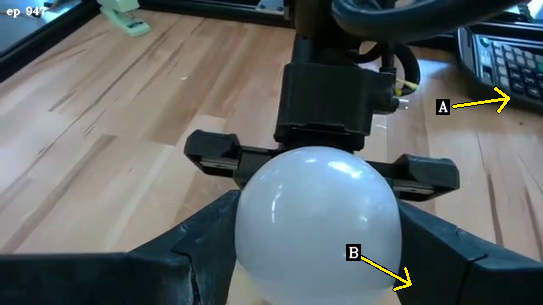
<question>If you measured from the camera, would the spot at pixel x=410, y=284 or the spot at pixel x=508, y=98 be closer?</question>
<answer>the spot at pixel x=410, y=284</answer>
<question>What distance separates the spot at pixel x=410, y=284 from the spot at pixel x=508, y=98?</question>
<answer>0.361 m</answer>
